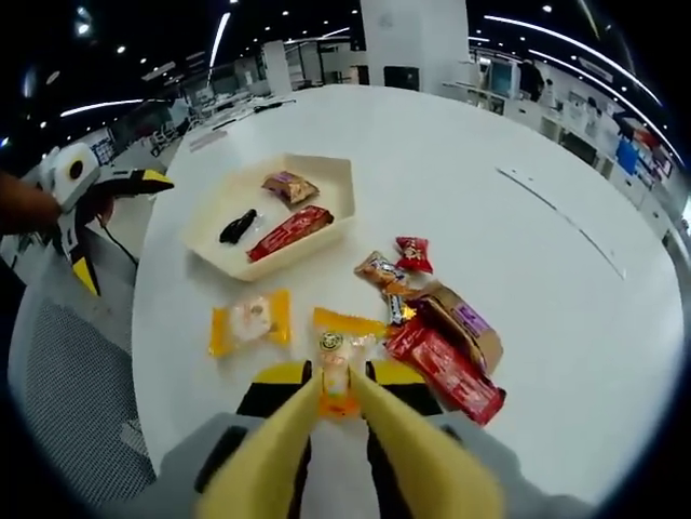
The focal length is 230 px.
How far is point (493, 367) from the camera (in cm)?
11.6
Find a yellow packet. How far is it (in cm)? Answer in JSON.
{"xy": [249, 321], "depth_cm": 15.3}
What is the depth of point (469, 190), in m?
0.261
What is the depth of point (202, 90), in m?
3.811
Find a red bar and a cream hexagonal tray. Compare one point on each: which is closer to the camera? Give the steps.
Red bar: pixel (289, 233), depth ≈ 21.0 cm
Cream hexagonal tray: pixel (337, 173), depth ≈ 27.6 cm
Compare the depths: 21.0 < 27.6
Closer to the camera: red bar
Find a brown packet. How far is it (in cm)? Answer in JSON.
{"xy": [289, 188], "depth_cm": 25.6}
